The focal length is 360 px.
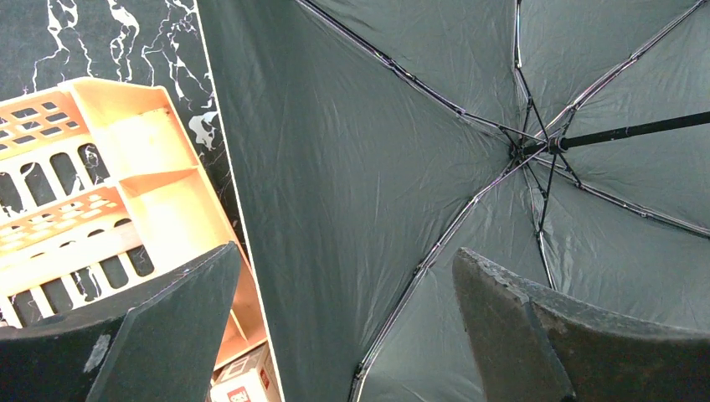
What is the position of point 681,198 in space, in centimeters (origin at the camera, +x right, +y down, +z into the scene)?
(54.1, -1.1, 58.0)

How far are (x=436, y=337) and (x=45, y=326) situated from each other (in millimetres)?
414

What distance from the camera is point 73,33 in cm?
35.5

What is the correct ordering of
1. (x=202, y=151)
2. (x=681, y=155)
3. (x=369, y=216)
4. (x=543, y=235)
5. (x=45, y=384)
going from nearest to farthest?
(x=45, y=384) → (x=202, y=151) → (x=369, y=216) → (x=543, y=235) → (x=681, y=155)

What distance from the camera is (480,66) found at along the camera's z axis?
45.2cm

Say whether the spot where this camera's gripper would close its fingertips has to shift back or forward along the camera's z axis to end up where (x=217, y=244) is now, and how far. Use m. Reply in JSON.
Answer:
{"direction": "forward", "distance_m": 0.182}

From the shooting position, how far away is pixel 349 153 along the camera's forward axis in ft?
1.373

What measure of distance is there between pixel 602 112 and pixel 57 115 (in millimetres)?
661

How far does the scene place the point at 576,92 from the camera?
50.5 centimetres

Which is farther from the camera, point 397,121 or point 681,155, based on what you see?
point 681,155

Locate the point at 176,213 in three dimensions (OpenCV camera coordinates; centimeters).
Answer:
(-15.7, 0.9, 32.8)

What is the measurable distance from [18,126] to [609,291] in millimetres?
700

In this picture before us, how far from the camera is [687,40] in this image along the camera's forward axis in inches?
20.71

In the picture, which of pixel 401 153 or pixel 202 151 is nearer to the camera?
pixel 202 151

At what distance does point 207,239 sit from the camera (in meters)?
0.329

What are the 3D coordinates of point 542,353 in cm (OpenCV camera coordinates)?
(4.2, 3.2, 7.8)

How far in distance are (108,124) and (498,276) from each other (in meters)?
0.356

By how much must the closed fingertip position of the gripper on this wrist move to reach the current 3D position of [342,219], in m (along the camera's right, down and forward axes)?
(-0.004, -0.002, 0.250)

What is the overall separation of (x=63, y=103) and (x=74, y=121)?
0.036 meters

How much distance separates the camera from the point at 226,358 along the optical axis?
0.267 metres

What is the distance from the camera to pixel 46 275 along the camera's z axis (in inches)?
12.29

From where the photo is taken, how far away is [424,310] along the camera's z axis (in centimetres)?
42.2

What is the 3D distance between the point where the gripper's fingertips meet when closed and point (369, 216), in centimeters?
27.0

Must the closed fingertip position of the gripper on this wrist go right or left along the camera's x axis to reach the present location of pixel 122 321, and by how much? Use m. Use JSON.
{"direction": "left", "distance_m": 0.043}

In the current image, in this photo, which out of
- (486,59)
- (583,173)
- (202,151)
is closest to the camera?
(202,151)

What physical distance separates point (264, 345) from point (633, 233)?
0.559 meters

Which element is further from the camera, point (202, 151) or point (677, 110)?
point (677, 110)
